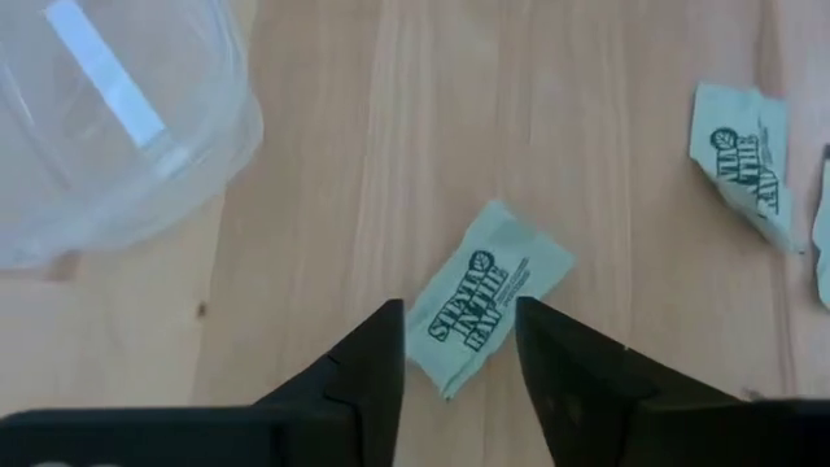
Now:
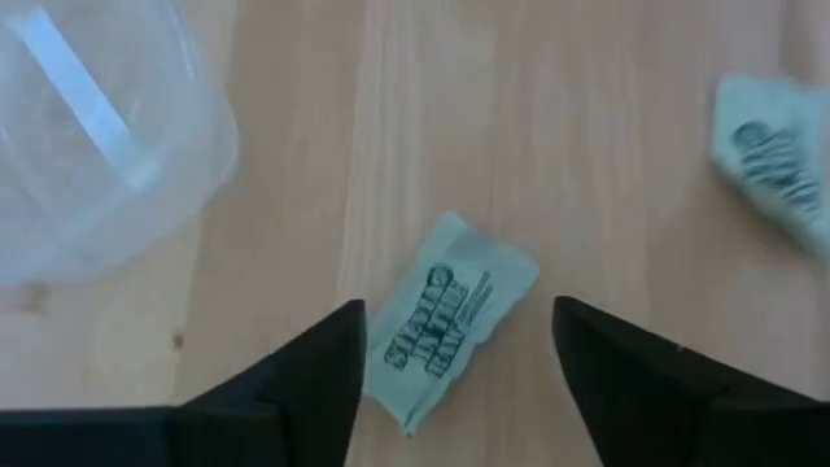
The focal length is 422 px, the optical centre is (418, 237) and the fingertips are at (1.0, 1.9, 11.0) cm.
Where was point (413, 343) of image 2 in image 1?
[454, 319]
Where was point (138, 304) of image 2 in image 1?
[161, 276]
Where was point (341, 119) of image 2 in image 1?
[357, 108]
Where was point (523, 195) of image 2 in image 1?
[527, 183]
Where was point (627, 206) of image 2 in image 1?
[617, 196]
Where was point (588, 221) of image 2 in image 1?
[584, 208]
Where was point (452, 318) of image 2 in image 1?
[491, 299]
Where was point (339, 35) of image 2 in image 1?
[355, 30]
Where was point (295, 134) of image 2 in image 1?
[313, 121]
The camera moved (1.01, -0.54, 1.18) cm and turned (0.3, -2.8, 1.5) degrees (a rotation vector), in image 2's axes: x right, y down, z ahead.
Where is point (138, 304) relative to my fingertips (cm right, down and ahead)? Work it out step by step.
Same point in image 1: (161, 276)
Lens distortion: small
Without the rotation = (161, 276) rotated by (-0.3, 2.8, -1.5) degrees = (189, 283)
Parallax in x = 189 - 138 = 51 px
Pixels from centre = 189 - 418 = -229 px
Depth = (focal length × move right - pixels from centre × move ahead) / parallax = (422 × 1.01 - (-229) × 1.18) / 51 = (426.22 - (-270.22)) / 51 = 696.44 / 51 = 13.7 cm
Right of the camera ≈ -9.3 cm
Down from the camera ≈ 2.2 cm
Offset = (right, down, depth) - fingertips = (-9.3, 2.2, 13.7) - (1.0, 1.9, 11.0) = (-10.3, 0.3, 2.7) cm
Would closing now pinch that exact spot? no
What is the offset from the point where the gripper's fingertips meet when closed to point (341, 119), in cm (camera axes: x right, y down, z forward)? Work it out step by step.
Same point in image 1: (357, 108)
Lens distortion: small
Without the rotation = (357, 108) rotated by (-0.3, 2.8, -1.5) degrees = (375, 113)
Parallax in x = 375 - 341 = 34 px
Pixels from centre = 375 - 418 = -43 px
Depth = (focal length × move right - pixels from centre × move ahead) / parallax = (422 × 1.01 - (-43) × 1.18) / 34 = (426.22 - (-50.74)) / 34 = 476.96 / 34 = 14.0 cm
Right of the camera = (x - centre x) × depth / focal length = (341 - 418) × 14.0 / 422 = -2.6 cm
Down from the camera = (y - centre y) × depth / focal length = (119 - 237) × 14.0 / 422 = -3.9 cm
Offset = (right, down, depth) - fingertips = (-2.6, -3.9, 14.0) - (1.0, 1.9, 11.0) = (-3.6, -5.8, 3.0) cm
Would closing now pinch that exact spot? no
